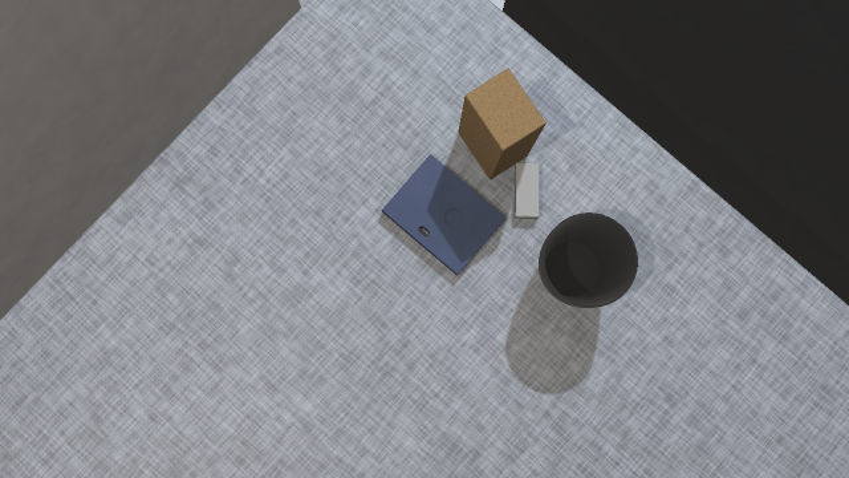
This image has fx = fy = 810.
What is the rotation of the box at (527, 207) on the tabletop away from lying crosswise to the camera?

89°

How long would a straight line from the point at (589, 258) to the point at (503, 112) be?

0.186 meters

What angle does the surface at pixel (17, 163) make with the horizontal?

90°

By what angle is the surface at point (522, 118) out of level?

0°

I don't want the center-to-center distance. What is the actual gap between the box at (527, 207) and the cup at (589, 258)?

0.027 meters

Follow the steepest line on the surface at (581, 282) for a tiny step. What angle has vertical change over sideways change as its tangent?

0°

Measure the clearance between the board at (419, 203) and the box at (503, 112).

0.021 meters

